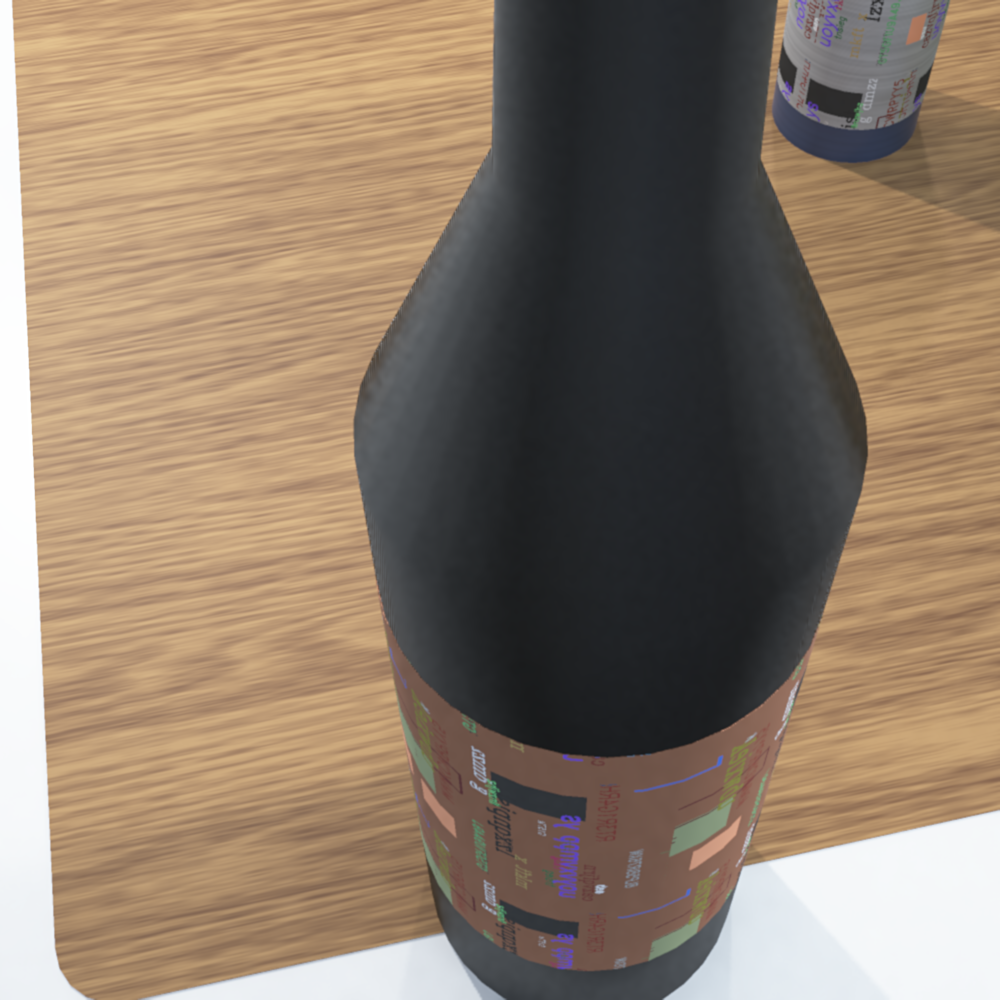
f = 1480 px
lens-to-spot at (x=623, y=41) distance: 0.145m
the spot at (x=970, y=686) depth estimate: 0.400m
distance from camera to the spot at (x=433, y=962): 0.362m
